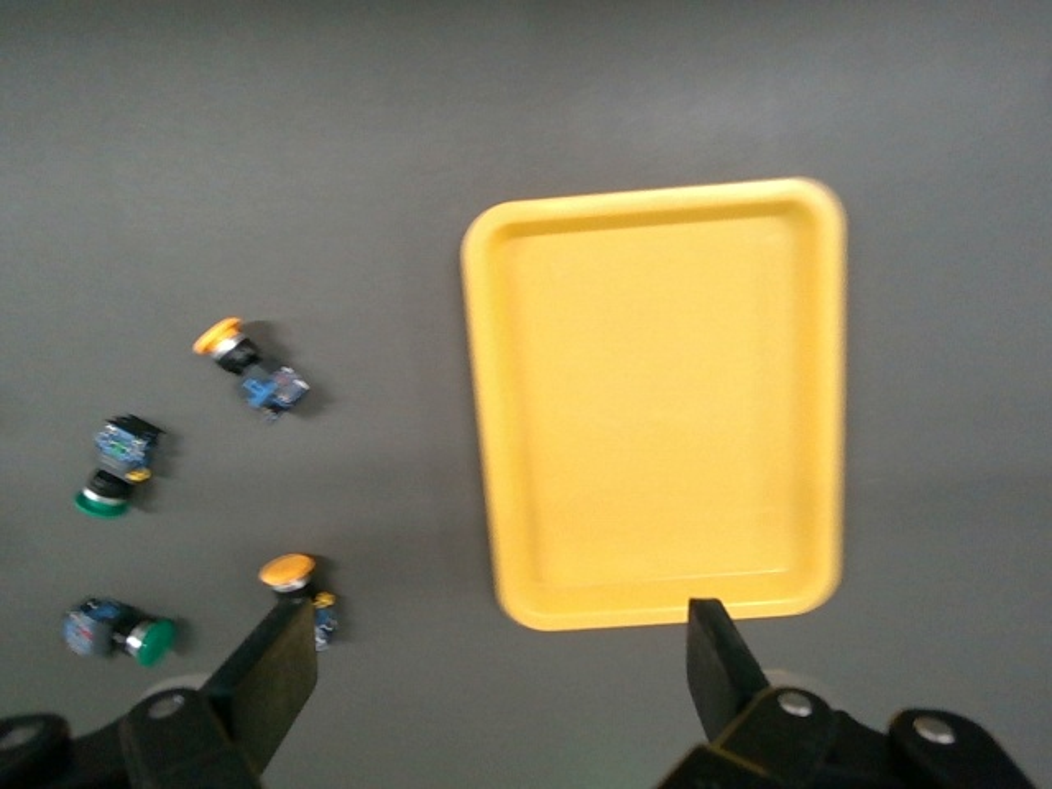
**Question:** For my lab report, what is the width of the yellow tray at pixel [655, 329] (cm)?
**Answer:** 26.9 cm.

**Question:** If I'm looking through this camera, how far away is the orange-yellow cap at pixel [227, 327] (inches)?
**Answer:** 18.7 in.

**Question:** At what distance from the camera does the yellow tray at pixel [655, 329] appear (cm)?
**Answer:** 48.6 cm.

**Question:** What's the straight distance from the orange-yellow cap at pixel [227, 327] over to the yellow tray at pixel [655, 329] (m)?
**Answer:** 0.322 m.

